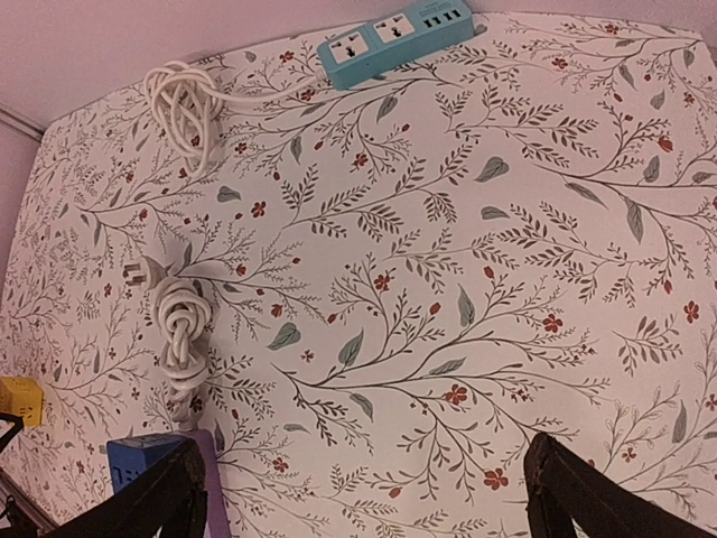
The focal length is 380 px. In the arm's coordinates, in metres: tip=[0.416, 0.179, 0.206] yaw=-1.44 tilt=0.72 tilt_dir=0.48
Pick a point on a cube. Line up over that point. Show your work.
Cube: at (132, 454)
Where the gripper would land: (439, 394)
Gap right in the picture ≈ -0.222 m
Gap up in the picture ≈ -0.052 m
Picture right, in the arm's axes = (cos(yaw), sin(yaw)) = (cos(-1.44), sin(-1.44)) = (0.130, -0.991)
Picture up, in the arm's axes = (-sin(yaw), cos(yaw)) = (0.991, 0.130)
Move = gap right * picture right + gap up * picture up = -0.222 * (0.130, -0.991) + (-0.052) * (0.991, 0.130) = (-0.080, 0.213) m
Goal = tip + move = (0.416, 0.179) + (-0.080, 0.213) = (0.336, 0.392) m
Length of the move = sqrt((-0.080)^2 + 0.213^2) = 0.228 m
Lined up already (within 0.02 m)? 0.228 >= 0.02, so no
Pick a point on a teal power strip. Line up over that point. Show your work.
Teal power strip: at (427, 27)
Where the gripper would land: (439, 394)
Gap right in the picture ≈ 0.024 m, after correcting for the viewing angle (in raw pixels, the point is left of the landing spot)
Gap up in the picture ≈ 0.327 m
Picture right, in the arm's axes = (cos(yaw), sin(yaw)) = (cos(-1.44), sin(-1.44)) = (0.130, -0.991)
Picture up, in the arm's axes = (-sin(yaw), cos(yaw)) = (0.991, 0.130)
Move = gap right * picture right + gap up * picture up = 0.024 * (0.130, -0.991) + 0.327 * (0.991, 0.130) = (0.327, 0.019) m
Goal = tip + move = (0.416, 0.179) + (0.327, 0.019) = (0.743, 0.198) m
Length of the move = sqrt(0.327^2 + 0.019^2) = 0.328 m
Lined up already (within 0.02 m)? 0.328 >= 0.02, so no
